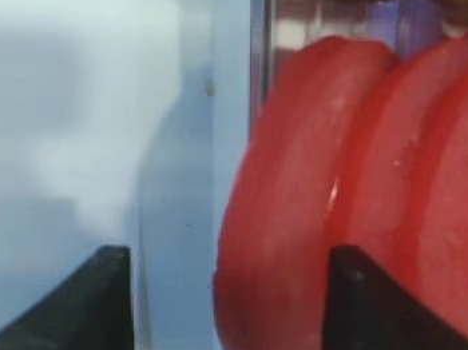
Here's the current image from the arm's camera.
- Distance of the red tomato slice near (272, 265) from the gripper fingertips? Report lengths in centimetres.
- Around 1.3 cm, I'd say.
